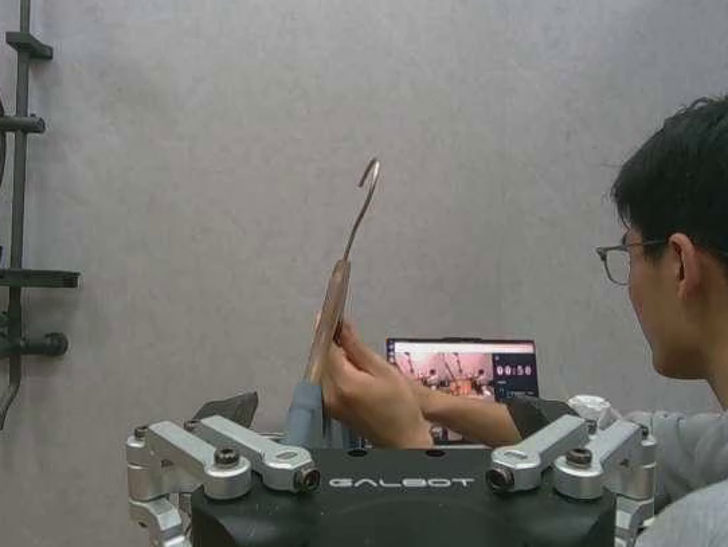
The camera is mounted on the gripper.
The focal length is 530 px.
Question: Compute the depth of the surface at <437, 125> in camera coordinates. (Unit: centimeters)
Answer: 137.0 cm

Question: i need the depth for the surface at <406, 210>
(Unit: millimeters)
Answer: 1361 mm

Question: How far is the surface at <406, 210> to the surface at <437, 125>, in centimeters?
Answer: 23.5 cm

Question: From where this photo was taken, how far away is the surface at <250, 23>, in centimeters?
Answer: 134.1 cm

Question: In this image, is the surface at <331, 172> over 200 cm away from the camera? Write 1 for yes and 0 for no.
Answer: 0

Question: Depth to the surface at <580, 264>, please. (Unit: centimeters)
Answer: 139.2 cm

